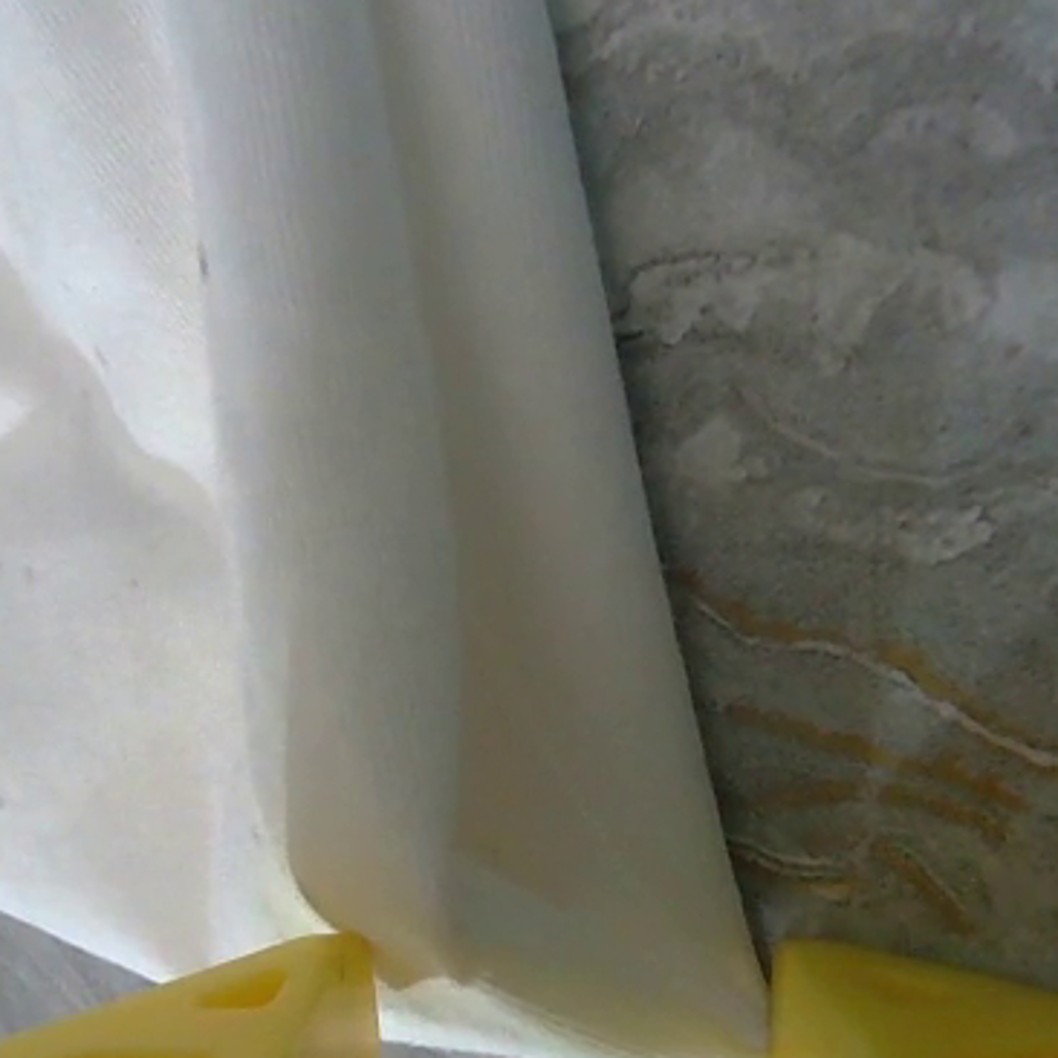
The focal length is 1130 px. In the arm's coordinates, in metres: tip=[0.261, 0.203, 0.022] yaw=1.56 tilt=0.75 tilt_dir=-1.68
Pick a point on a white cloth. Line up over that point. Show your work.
White cloth: pixel (145, 495)
Going straight down, the gripper lands at: (583, 980)
Offset right in the image ≈ -0.060 m
Offset up in the image ≈ 0.029 m
Image right, in the arm's axes = (cos(yaw), sin(yaw)) = (cos(1.56), sin(1.56)) = (0.011, 1.000)
Image up, in the arm's axes = (-sin(yaw), cos(yaw)) = (-1.000, 0.011)
Move = offset right × image right + offset up × image up = -0.060 × (0.011, 1.000) + 0.029 × (-1.000, 0.011) = (-0.030, -0.060) m
New position = tip + move = (0.261, 0.203) + (-0.030, -0.060) = (0.231, 0.143) m
Length of the move = √((-0.030)² + (-0.060)²) = 0.067 m
Lined up before the move (within 0.02 m)? 0.067 ≥ 0.02, so no
